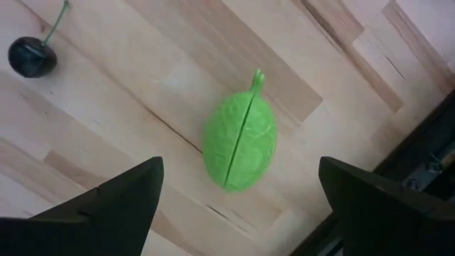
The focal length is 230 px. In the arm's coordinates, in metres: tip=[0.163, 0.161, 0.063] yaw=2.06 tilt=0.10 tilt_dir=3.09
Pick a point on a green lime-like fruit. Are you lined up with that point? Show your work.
Green lime-like fruit: at (240, 139)
Going straight down, the gripper lands at: (240, 143)
Error right in the image ~ -0.001 m
Error up in the image ~ 0.003 m
Image right, in the arm's axes = (cos(yaw), sin(yaw)) = (cos(2.06), sin(2.06)) = (-0.470, 0.883)
Image up, in the arm's axes = (-sin(yaw), cos(yaw)) = (-0.883, -0.470)
Move = error right * image right + error up * image up = -0.001 * (-0.470, 0.883) + 0.003 * (-0.883, -0.470) = (-0.002, -0.002) m
Target = tip + move = (0.163, 0.161) + (-0.002, -0.002) = (0.161, 0.159) m
Length of the move = sqrt((-0.002)**2 + (-0.002)**2) = 0.003 m
Lined up (within 0.02 m)? 0.003 < 0.02, so yes
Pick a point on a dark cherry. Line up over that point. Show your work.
Dark cherry: at (32, 57)
Going straight down, the gripper lands at: (240, 143)
Error right in the image ~ -0.128 m
Error up in the image ~ 0.050 m
Image right, in the arm's axes = (cos(yaw), sin(yaw)) = (cos(2.06), sin(2.06)) = (-0.470, 0.883)
Image up, in the arm's axes = (-sin(yaw), cos(yaw)) = (-0.883, -0.470)
Move = error right * image right + error up * image up = -0.128 * (-0.470, 0.883) + 0.050 * (-0.883, -0.470) = (0.016, -0.137) m
Target = tip + move = (0.163, 0.161) + (0.016, -0.137) = (0.179, 0.024) m
Length of the move = sqrt(0.016**2 + (-0.137)**2) = 0.138 m
Already lined up (within 0.02 m)? 0.138 >= 0.02, so no
